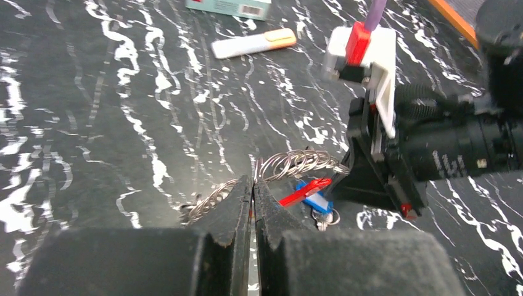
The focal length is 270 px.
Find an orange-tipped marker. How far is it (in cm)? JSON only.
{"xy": [253, 43], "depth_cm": 35.3}
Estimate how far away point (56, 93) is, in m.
0.281
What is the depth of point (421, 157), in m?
0.194
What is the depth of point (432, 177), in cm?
20.0
